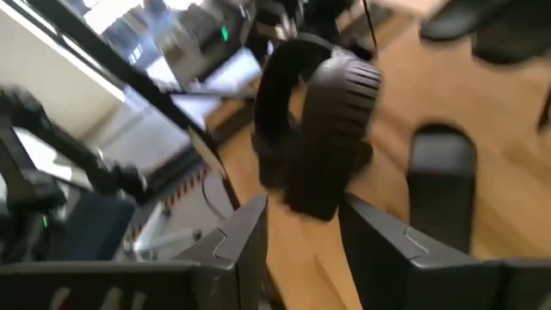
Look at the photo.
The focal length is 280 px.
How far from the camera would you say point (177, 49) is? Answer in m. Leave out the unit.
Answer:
1.147
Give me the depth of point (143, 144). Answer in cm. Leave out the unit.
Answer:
284.8
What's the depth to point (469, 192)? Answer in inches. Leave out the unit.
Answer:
16.9
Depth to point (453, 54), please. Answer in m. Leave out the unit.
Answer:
0.606
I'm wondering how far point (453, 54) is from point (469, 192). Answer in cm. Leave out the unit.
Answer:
34.1
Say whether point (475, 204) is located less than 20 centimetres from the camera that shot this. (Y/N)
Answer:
N
